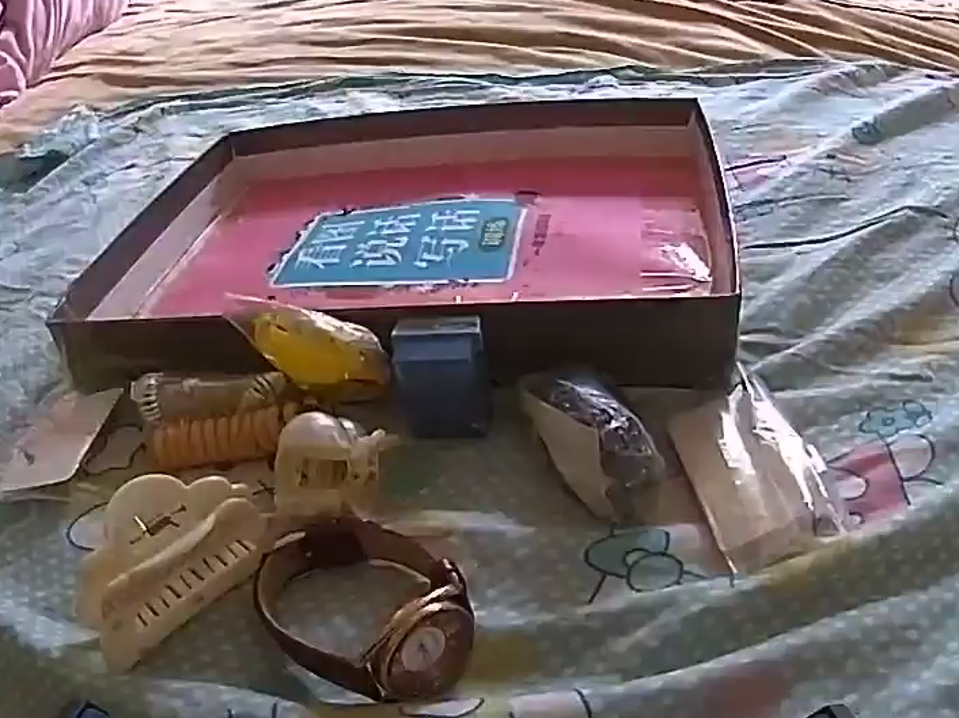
Q1. Would the small blue box at (444, 390) make it through a 0.5 inches-wide passage? Return a boolean.
A1. false

Q2. Please tell me the depth of the small blue box at (444, 390) as seen from the camera. Use a full sentence.
A2. Looking through the camera, the small blue box at (444, 390) is about 11.8 inches away.

